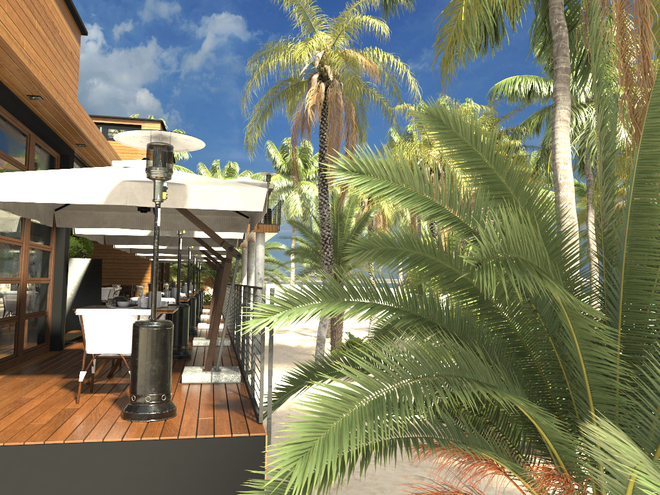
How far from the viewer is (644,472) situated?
231cm

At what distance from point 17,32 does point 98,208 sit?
2466 mm

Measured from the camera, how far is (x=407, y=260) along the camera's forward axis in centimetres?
516

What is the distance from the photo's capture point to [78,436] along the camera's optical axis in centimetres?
376

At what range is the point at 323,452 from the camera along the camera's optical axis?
2.59 metres

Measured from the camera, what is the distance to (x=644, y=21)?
5378 mm

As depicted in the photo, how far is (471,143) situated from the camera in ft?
15.2

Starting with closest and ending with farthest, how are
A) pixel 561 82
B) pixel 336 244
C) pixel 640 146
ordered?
pixel 640 146 → pixel 561 82 → pixel 336 244

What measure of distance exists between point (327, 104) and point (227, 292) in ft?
26.6

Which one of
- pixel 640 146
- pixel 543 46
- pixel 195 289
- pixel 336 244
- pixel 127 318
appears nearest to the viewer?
pixel 640 146

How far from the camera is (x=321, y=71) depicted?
2018 centimetres

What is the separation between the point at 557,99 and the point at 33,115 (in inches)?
362

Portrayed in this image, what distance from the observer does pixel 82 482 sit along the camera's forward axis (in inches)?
144

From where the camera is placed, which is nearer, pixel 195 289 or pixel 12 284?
pixel 12 284

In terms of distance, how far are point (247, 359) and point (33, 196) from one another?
98.9 inches

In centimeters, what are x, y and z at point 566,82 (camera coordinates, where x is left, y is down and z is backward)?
(-463, -301, -1120)

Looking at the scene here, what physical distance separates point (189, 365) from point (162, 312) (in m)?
1.73

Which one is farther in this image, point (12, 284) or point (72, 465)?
point (12, 284)

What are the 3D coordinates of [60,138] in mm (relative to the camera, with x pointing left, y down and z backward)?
(3730, -1354, -7921)

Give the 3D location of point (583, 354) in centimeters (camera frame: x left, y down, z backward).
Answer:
(-152, 71, -343)

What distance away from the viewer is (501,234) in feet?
8.04

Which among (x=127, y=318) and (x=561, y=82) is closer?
(x=127, y=318)

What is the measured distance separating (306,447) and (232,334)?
776 cm
